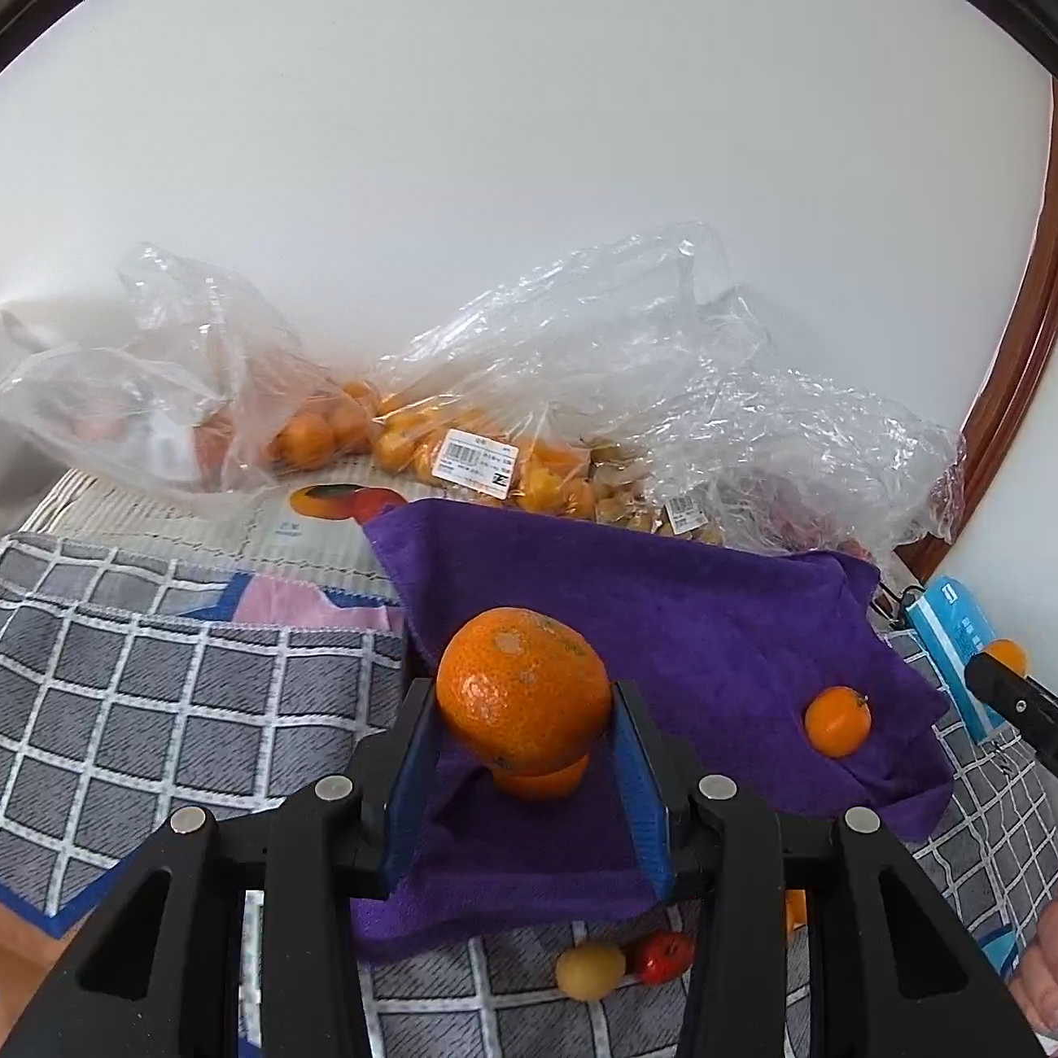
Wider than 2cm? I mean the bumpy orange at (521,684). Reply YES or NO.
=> YES
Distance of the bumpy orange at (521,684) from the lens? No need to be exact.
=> About 10cm.
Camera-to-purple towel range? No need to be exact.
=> Close to 30cm.
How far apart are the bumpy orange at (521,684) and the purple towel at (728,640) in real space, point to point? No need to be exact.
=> It's about 24cm.
